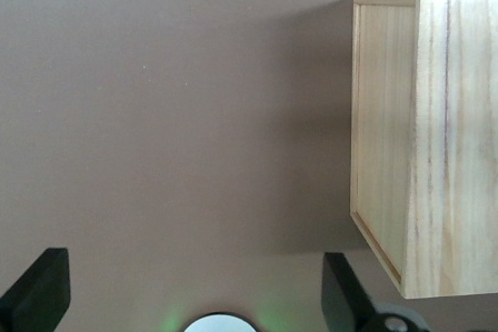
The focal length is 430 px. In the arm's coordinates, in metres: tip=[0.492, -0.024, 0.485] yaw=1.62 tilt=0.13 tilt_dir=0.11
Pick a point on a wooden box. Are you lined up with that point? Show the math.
Wooden box: at (462, 123)
Spot straight below the gripper: (213, 86)
Error right in the image ≈ 0.262 m
Error up in the image ≈ -0.013 m
Image right, in the arm's axes = (cos(yaw), sin(yaw)) = (cos(1.62), sin(1.62)) = (-0.049, 0.999)
Image up, in the arm's axes = (-sin(yaw), cos(yaw)) = (-0.999, -0.049)
Move = error right × image right + error up × image up = 0.262 × (-0.049, 0.999) + (-0.013) × (-0.999, -0.049) = (0.000, 0.262) m
Goal = tip + move = (0.492, -0.024) + (0.000, 0.262) = (0.492, 0.238) m
Distance to move = √(0.000² + 0.262²) = 0.262 m
Lined up (within 0.02 m)? 0.262 ≥ 0.02, so no
